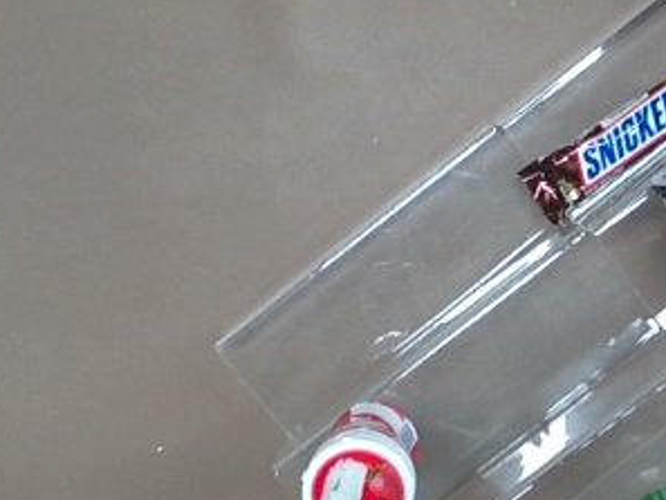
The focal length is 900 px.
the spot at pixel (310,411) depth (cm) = 60.3
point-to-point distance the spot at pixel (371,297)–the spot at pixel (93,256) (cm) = 18.4
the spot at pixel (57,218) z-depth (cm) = 62.1
